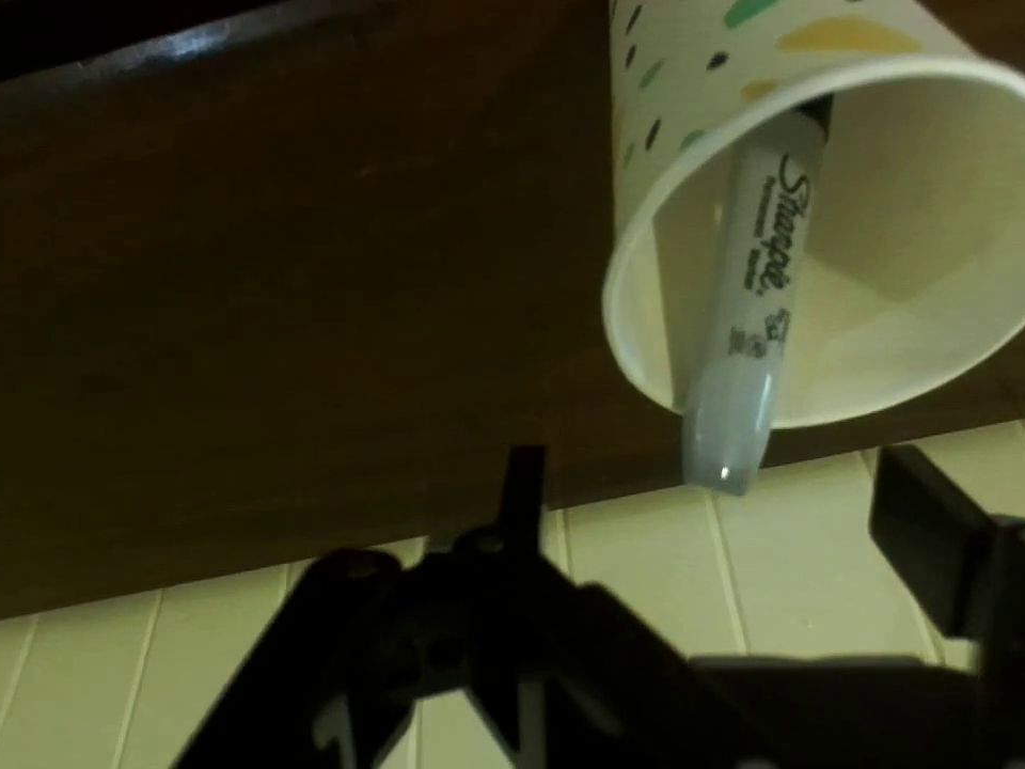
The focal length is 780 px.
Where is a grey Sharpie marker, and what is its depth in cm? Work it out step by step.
Location: (754, 268)
Endpoints: (715, 282), (792, 297)
Size in the image = sqrt((792 - 715)^2 + (297 - 282)^2) = 78 px
Physical size ≈ 1.7 cm
Depth = focal length * physical size / size in the image = 780 * 1.7 / 78 = 17.0 cm
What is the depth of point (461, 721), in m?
0.381
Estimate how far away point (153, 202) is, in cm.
24.7
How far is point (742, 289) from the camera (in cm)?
16.9
